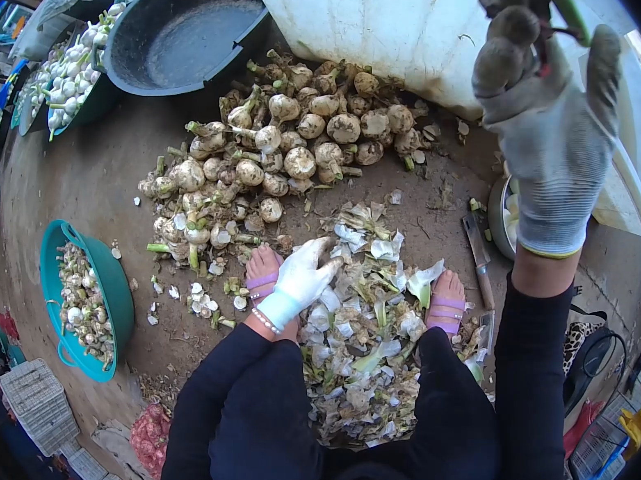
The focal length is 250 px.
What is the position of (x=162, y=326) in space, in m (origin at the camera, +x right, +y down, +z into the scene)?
(-0.483, 0.267, 0.635)

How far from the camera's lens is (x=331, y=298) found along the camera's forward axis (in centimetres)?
51.2

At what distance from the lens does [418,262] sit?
531 mm

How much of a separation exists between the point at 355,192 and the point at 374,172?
6.0 centimetres

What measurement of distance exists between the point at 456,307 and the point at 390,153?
0.367m

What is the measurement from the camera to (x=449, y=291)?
493mm

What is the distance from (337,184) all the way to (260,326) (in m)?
0.336

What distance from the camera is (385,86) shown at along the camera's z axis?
0.432 meters

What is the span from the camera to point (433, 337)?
0.421 meters

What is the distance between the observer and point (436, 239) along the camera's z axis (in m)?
0.523

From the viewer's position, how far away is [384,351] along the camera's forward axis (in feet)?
1.730

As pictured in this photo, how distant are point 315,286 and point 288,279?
4.1cm

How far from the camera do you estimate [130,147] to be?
58.8 centimetres

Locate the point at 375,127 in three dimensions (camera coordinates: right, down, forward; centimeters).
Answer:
(10.2, -20.7, 42.7)

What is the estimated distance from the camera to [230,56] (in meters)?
0.379

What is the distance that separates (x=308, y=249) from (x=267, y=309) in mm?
108

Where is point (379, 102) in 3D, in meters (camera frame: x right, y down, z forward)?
(0.122, -0.278, 0.449)

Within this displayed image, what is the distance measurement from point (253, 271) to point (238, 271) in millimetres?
87
